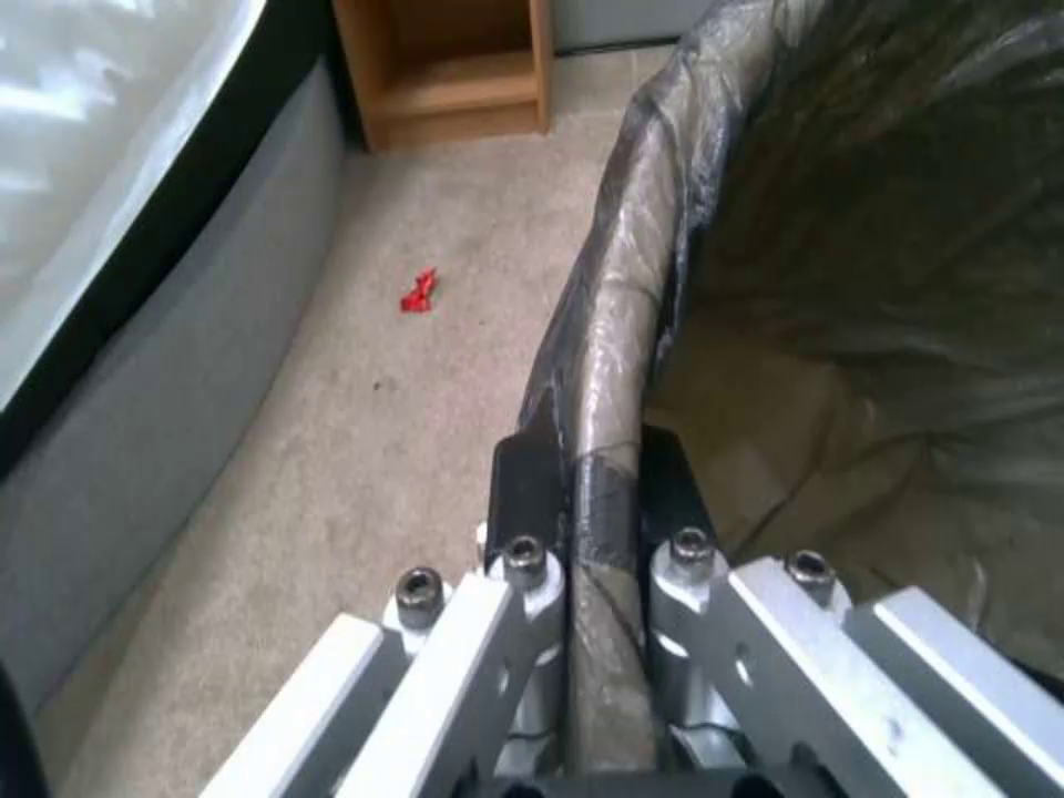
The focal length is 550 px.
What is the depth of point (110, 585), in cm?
54.9
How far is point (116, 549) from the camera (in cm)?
55.0
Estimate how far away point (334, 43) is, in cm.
102.6
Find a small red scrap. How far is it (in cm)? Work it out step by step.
Position in the image: (416, 303)
Endpoints: (414, 312), (422, 271)
Apparent size = √((422 - 414)² + (312 - 271)²) = 42 px
Real size ≈ 6.2 cm
Depth = focal length · real size / apparent size = 550 · 6.2 / 42 = 81.2 cm
